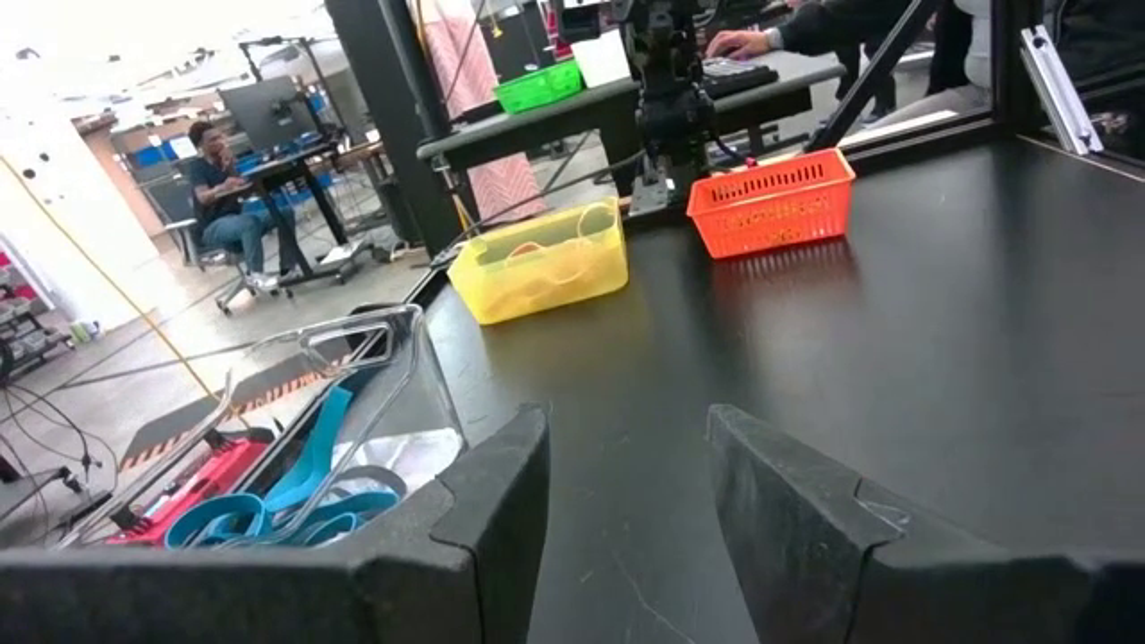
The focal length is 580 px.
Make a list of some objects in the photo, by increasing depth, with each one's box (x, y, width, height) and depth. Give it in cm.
1. black standing desk: [415, 140, 730, 504], 35.2 cm
2. blue strap: [165, 386, 234, 161], 37.9 cm
3. clear plastic bin: [63, 304, 402, 243], 52.5 cm
4. orange plastic basket: [687, 148, 168, 111], 53.3 cm
5. yellow plastic bin: [447, 199, 181, 127], 58.9 cm
6. black standing desk: [417, 52, 427, 145], 105.7 cm
7. green plastic basket: [494, 61, 87, 53], 106.3 cm
8. red toolbox: [106, 436, 164, 111], 159.0 cm
9. computer monitor: [220, 77, 98, 73], 396.0 cm
10. black standing desk: [242, 145, 130, 143], 408.5 cm
11. black office chair: [159, 195, 99, 122], 451.4 cm

